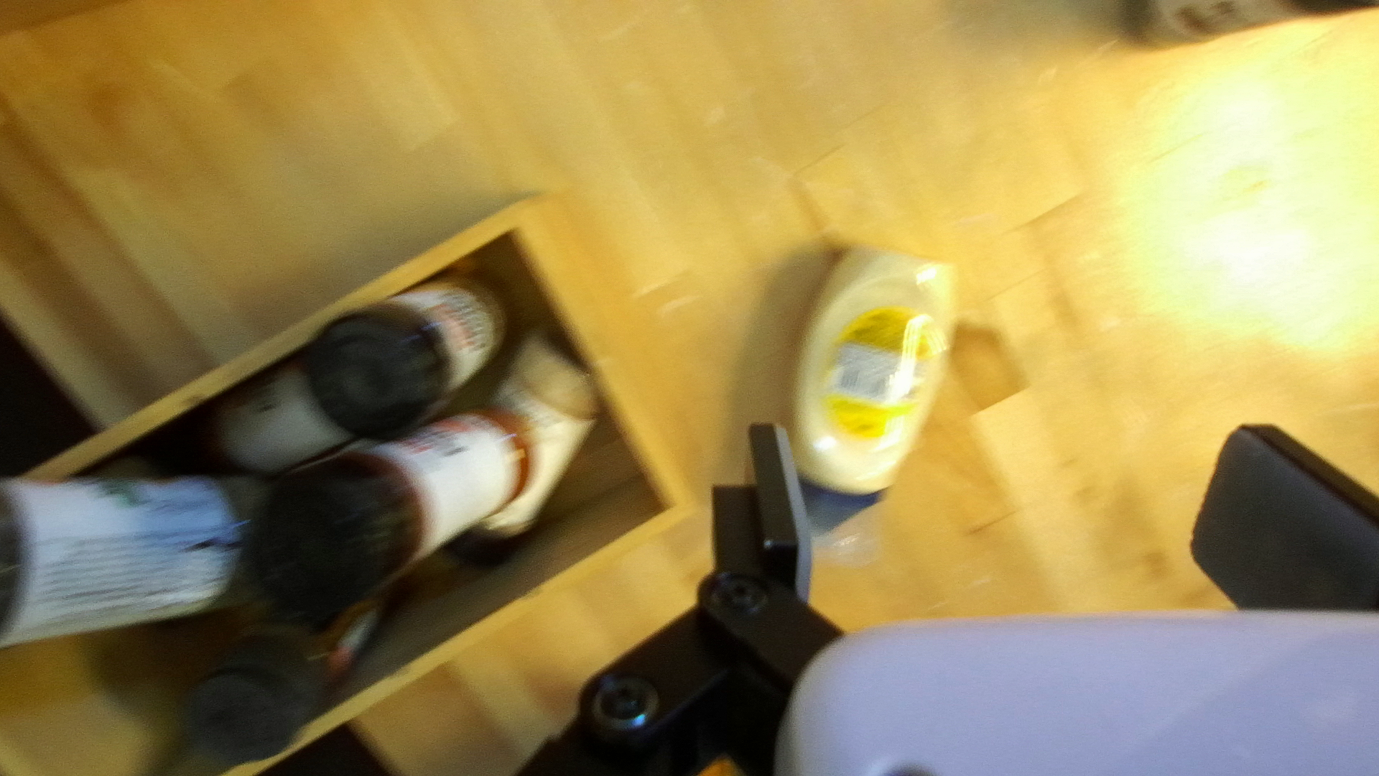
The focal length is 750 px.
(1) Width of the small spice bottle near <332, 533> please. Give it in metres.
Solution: 0.040 m
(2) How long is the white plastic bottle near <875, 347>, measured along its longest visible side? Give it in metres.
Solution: 0.138 m
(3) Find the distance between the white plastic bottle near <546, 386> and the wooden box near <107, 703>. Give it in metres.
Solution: 0.237 m
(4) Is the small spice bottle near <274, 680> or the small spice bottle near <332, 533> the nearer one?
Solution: the small spice bottle near <332, 533>
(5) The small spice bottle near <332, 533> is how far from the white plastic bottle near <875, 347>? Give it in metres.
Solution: 0.221 m
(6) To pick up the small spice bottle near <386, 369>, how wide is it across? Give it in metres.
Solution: 0.045 m
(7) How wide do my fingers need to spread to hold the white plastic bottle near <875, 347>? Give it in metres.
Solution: 0.058 m
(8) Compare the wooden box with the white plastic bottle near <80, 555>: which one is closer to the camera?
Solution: the white plastic bottle
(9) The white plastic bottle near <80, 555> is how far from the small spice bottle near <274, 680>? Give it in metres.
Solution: 0.082 m
